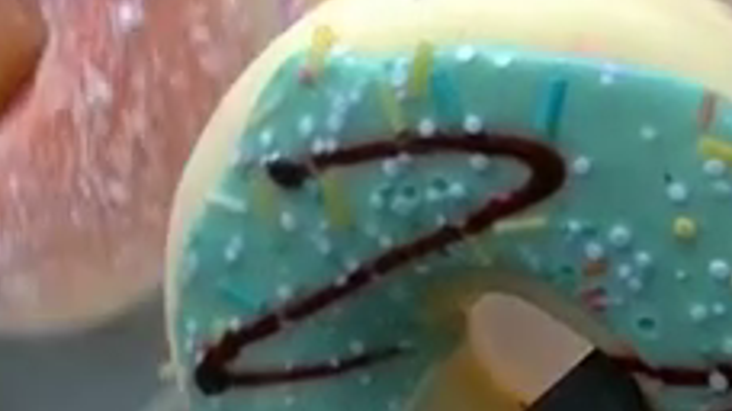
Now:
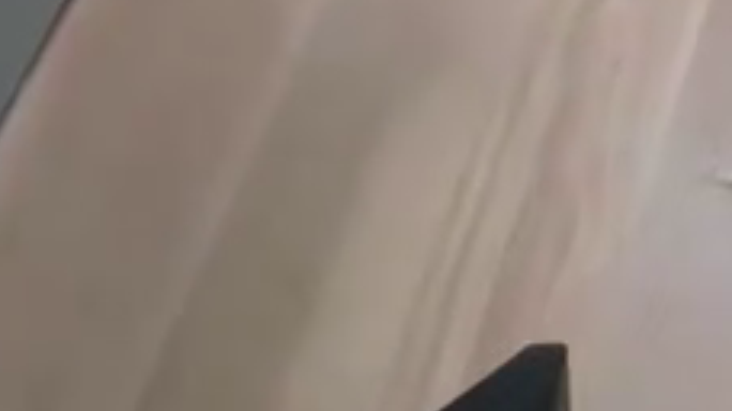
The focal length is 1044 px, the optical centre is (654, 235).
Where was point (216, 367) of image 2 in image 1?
out of view
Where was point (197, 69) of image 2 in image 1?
hidden
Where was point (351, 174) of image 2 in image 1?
hidden
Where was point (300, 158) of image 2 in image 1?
hidden
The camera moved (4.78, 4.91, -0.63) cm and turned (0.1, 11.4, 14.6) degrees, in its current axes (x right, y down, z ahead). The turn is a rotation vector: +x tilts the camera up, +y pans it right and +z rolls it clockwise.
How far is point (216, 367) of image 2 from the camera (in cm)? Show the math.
Match in image 1: out of view, so can't triangulate
Estimated depth ~ 25.2 cm
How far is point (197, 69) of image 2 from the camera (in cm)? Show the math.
Match in image 1: hidden, so can't triangulate
Estimated depth ~ 27.4 cm
